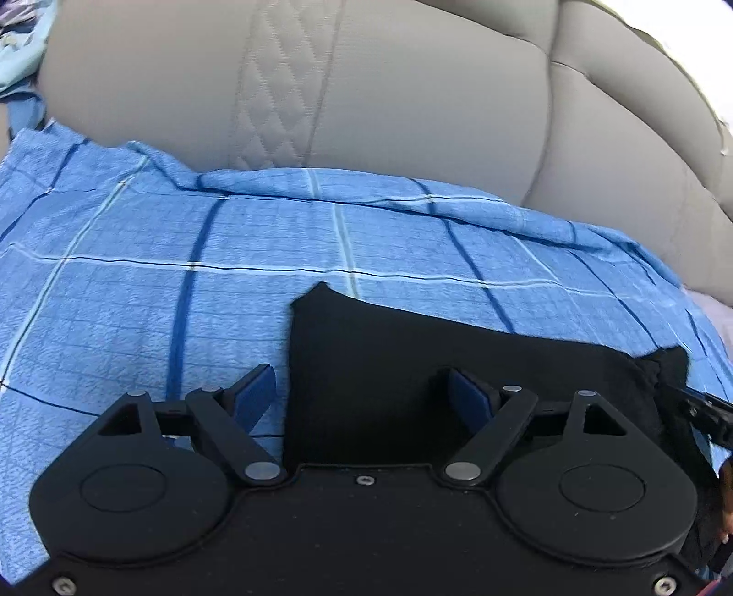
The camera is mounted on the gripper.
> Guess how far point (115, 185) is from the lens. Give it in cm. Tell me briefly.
Point (115, 185) is at a depth of 24.5 centimetres.
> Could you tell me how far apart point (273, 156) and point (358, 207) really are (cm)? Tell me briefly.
The distance separating point (273, 156) and point (358, 207) is roughly 10.2 centimetres.
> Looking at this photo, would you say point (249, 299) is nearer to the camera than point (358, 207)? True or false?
True
